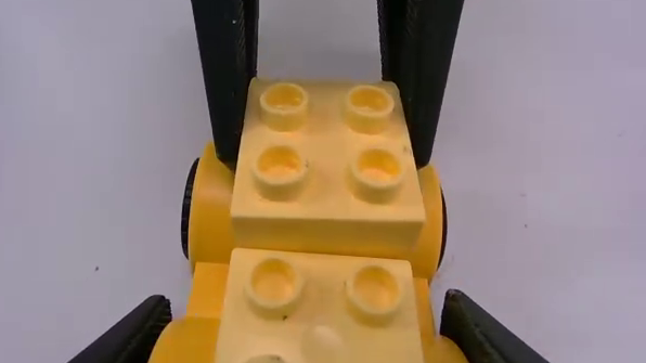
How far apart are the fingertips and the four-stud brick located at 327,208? roughly 35 millimeters
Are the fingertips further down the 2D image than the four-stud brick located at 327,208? yes
